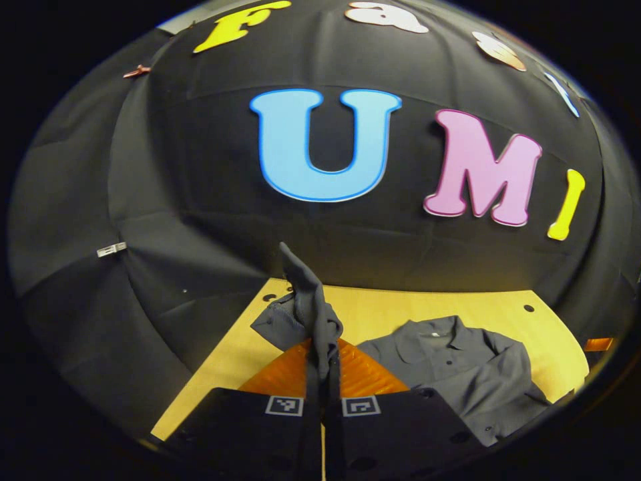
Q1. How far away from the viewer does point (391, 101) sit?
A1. ~36.7 cm.

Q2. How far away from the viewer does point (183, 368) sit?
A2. ~56.2 cm.

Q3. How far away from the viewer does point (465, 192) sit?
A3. ~43.4 cm.

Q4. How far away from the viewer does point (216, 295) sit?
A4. ~66.5 cm.

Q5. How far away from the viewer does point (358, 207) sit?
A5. ~50.4 cm.

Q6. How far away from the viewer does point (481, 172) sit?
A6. ~39.5 cm.

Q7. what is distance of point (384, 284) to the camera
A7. ~62.9 cm.

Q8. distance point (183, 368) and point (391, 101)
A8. ~116.9 cm.

